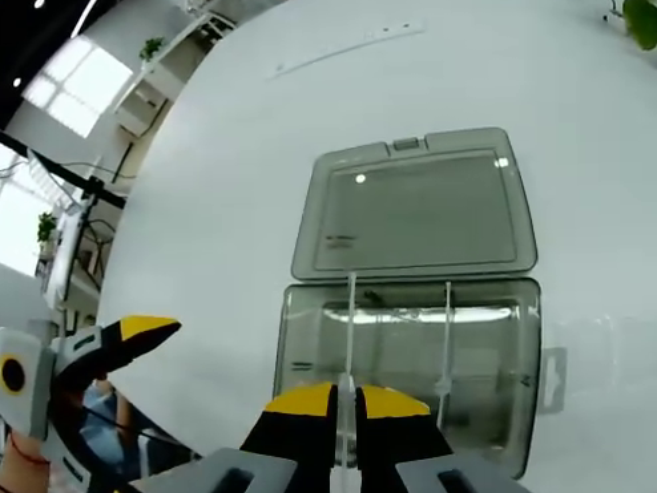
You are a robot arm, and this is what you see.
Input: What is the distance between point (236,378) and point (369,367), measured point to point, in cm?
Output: 13.7 centimeters
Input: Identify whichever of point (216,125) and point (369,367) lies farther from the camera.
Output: Point (216,125)
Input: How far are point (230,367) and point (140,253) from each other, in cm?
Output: 33.6 centimeters
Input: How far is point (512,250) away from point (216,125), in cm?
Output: 50.3 centimeters
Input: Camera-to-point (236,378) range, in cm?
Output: 24.3 centimeters
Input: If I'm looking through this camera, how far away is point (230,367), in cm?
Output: 24.9 centimeters
